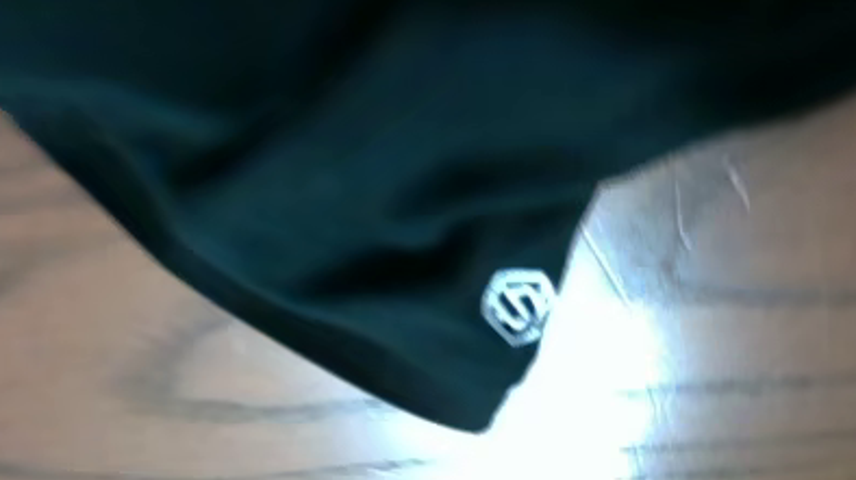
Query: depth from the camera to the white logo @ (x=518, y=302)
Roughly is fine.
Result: Looks like 16 cm.
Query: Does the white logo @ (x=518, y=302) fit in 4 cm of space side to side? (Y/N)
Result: Y.
